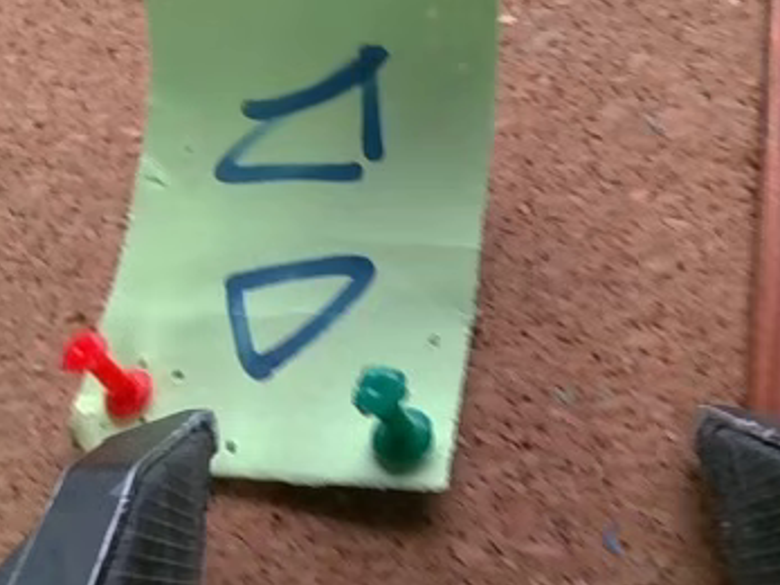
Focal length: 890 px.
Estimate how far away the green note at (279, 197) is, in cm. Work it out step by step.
Real span ≈ 5.2 cm
Endpoints: (134, 175), (481, 229)
Span in pixels = √((481 − 134)² + (229 − 175)²) = 351 px
Depth = focal length × real span ÷ span in pixels = 890 × 5.2 ÷ 351 = 13.2 cm
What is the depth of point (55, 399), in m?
0.118
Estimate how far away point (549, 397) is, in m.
0.109
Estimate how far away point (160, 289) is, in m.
0.123
